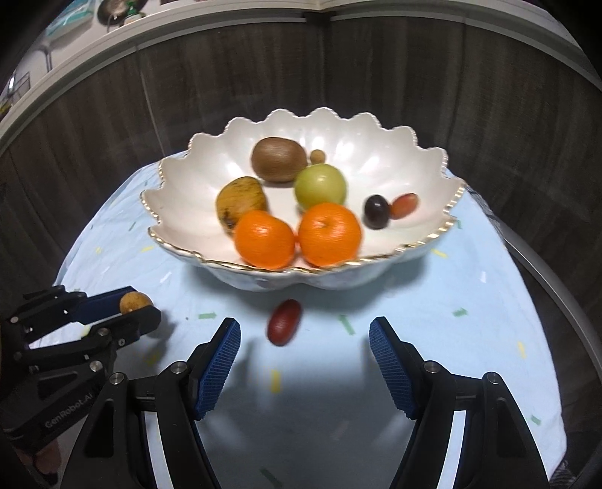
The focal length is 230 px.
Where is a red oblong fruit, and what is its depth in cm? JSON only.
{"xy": [283, 323], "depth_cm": 13.9}
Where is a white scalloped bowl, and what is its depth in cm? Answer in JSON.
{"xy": [385, 162], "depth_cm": 24.4}
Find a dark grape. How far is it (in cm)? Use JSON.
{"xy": [377, 211], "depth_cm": 18.6}
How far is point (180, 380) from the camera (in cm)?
6.5
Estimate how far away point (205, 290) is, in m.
0.173
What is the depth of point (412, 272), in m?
0.173
